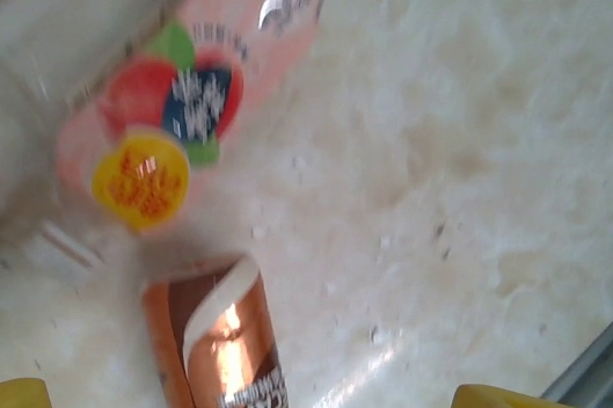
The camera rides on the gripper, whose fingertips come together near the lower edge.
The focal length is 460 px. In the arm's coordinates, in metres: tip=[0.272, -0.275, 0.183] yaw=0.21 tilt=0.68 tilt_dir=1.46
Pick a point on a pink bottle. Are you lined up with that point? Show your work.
Pink bottle: pixel (191, 85)
Where the gripper would land if it went straight down: (188, 362)
Error right in the picture ≈ -0.004 m
Error up in the picture ≈ 0.122 m
Picture right, in the arm's axes = (cos(yaw), sin(yaw)) = (cos(0.21), sin(0.21)) = (0.978, 0.208)
Picture up, in the arm's axes = (-sin(yaw), cos(yaw)) = (-0.208, 0.978)
Move = error right × picture right + error up × picture up = -0.004 × (0.978, 0.208) + 0.122 × (-0.208, 0.978) = (-0.029, 0.118) m
New position = tip + move = (0.272, -0.275) + (-0.029, 0.118) = (0.243, -0.157) m
Distance to move = √((-0.029)² + 0.118²) = 0.122 m
Lined up (within 0.02 m)? 0.122 ≥ 0.02, so no
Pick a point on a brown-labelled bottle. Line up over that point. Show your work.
Brown-labelled bottle: pixel (226, 396)
Where the gripper would land if it went straight down: (188, 362)
Error right in the picture ≈ 0.016 m
Error up in the picture ≈ -0.015 m
Picture right, in the arm's axes = (cos(yaw), sin(yaw)) = (cos(0.21), sin(0.21)) = (0.978, 0.208)
Picture up, in the arm's axes = (-sin(yaw), cos(yaw)) = (-0.208, 0.978)
Move = error right × picture right + error up × picture up = 0.016 × (0.978, 0.208) + (-0.015) × (-0.208, 0.978) = (0.019, -0.011) m
New position = tip + move = (0.272, -0.275) + (0.019, -0.011) = (0.291, -0.286) m
Distance to move = √(0.019² + (-0.011)²) = 0.022 m
Already lined up (within 0.02 m)? 0.022 ≥ 0.02, so no
